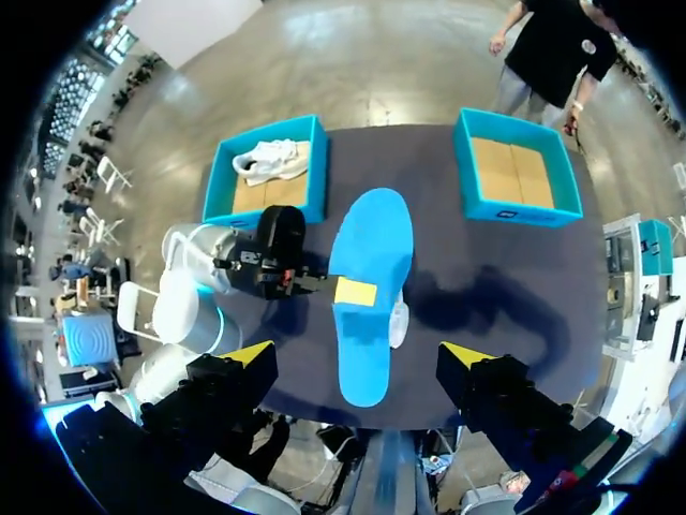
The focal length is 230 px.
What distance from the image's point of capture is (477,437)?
108.9cm

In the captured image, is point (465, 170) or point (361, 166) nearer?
point (465, 170)

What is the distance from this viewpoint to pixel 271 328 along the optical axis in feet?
2.148

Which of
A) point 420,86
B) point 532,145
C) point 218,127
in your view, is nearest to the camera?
point 532,145

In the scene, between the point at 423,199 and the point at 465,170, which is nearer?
the point at 465,170

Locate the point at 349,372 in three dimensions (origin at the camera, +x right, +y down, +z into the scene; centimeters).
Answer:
(-0.9, 12.2, 23.3)

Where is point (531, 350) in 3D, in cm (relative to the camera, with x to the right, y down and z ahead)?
(54.0, 26.9, 51.3)

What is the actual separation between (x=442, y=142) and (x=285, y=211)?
2.031ft

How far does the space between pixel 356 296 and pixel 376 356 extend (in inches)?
2.89

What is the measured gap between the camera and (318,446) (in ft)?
4.328

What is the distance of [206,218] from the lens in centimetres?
58.4

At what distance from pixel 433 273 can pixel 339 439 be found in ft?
3.570

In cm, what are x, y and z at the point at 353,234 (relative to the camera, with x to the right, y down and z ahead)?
(-0.5, -3.0, 23.0)

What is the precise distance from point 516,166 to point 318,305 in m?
0.778

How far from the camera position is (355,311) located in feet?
0.753

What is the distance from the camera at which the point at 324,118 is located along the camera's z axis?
5.188 feet

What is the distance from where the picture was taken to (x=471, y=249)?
1.891 ft

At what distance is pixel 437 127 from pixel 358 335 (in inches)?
28.02

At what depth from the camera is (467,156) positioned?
495 mm

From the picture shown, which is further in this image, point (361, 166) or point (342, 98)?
point (342, 98)

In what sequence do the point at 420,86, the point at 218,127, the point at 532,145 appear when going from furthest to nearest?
the point at 218,127, the point at 420,86, the point at 532,145

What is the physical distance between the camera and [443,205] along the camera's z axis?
59.9 centimetres

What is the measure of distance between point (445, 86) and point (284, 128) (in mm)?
1786
